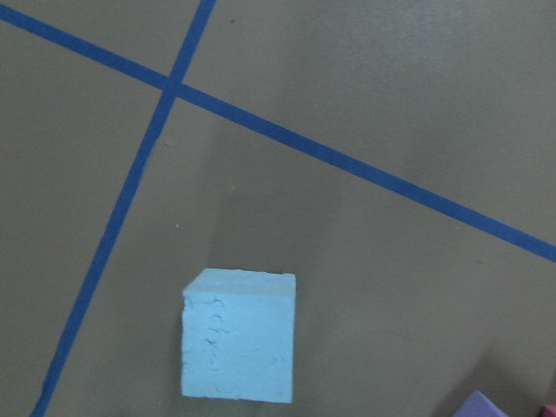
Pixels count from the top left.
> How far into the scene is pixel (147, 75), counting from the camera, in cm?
About 25.4 cm from the camera.
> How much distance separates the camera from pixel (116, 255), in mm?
Pixel (116, 255) sits about 261 mm away.
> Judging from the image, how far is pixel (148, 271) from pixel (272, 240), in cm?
About 8.4 cm, straight-line.
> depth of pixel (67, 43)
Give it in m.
Estimated at 0.255 m.
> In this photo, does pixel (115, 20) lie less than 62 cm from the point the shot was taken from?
yes
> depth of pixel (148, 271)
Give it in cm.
I'd say 26.0 cm.
